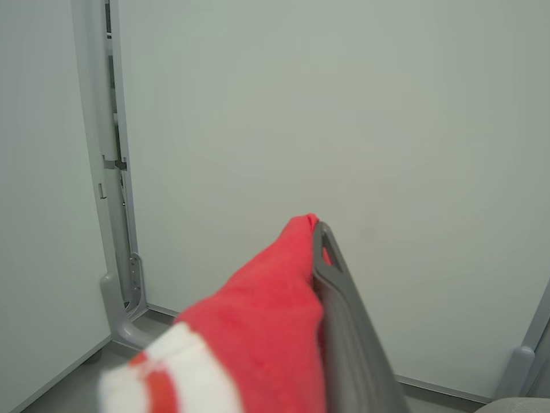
camera-to-point at (44, 293) distance:
57.1 cm.
depth of the point at (69, 227):
59.6 cm.
the point at (376, 170) camera distance:
53.8 cm.
depth to the point at (59, 292):
59.8 cm.
depth at the point at (525, 146):
43.8 cm.
